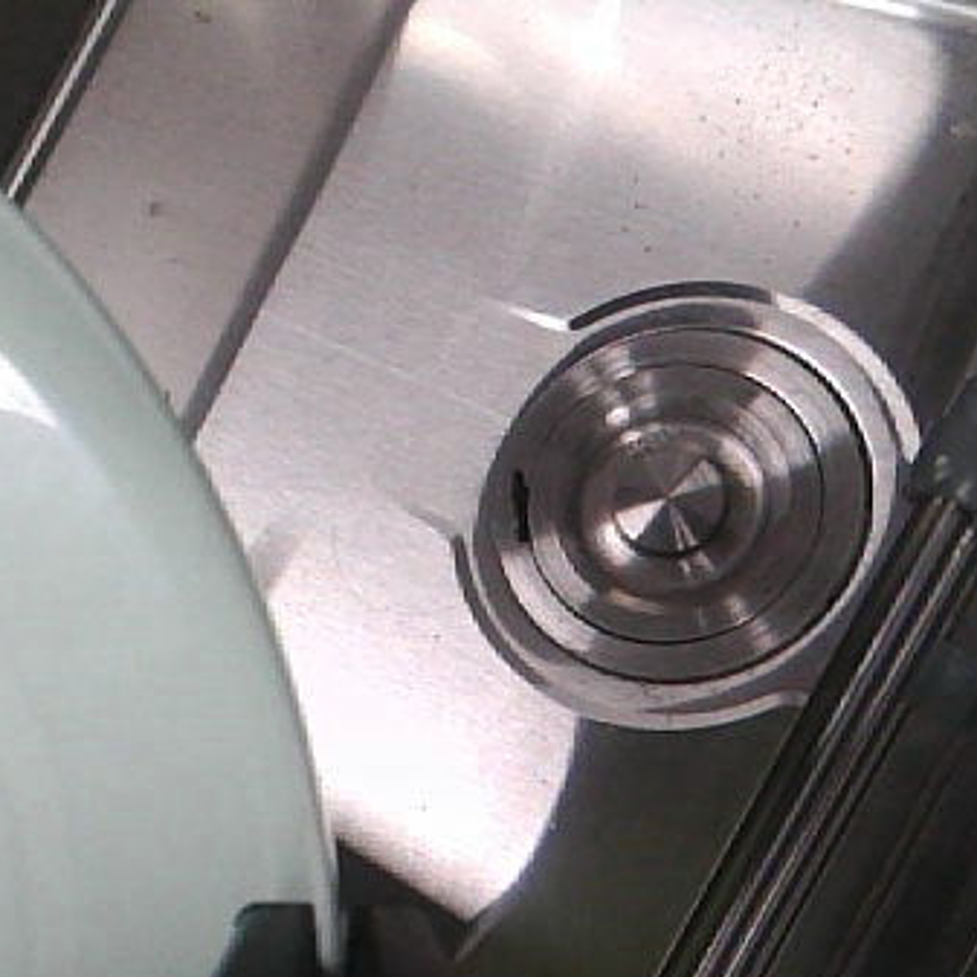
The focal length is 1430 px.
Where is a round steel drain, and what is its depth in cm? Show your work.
Location: (682, 520)
Edges: (581, 711), (791, 301)
Size in the image = √((791 - 581)² + (711 - 301)²) = 461 px
Actual size ≈ 13.2 cm
Depth = focal length × actual size / size in the image = 1430 × 13.2 / 461 = 40.9 cm
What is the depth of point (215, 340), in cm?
48.8
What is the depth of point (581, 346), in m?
0.43
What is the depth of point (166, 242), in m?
0.51
